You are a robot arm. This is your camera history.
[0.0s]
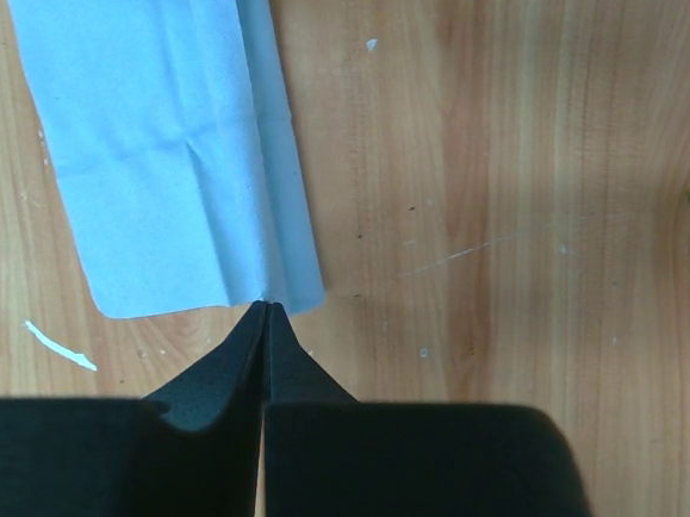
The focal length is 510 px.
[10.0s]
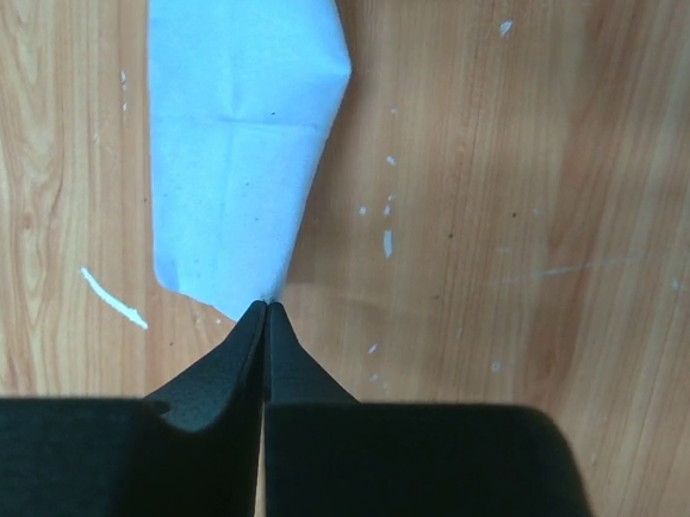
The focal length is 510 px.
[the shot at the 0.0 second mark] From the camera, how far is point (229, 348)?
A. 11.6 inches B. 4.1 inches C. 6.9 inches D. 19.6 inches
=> B
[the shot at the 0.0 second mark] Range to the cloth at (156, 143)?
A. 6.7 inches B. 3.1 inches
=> A
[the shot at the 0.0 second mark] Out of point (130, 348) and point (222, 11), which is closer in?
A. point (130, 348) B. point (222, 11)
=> B
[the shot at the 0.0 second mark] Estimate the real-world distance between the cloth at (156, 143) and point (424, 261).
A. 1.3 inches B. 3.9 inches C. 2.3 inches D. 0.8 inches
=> B
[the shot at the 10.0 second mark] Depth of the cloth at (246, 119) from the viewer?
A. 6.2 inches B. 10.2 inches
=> A
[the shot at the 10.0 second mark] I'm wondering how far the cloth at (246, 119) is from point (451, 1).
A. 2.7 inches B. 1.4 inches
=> A
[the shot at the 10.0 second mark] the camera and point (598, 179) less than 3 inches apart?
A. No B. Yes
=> A
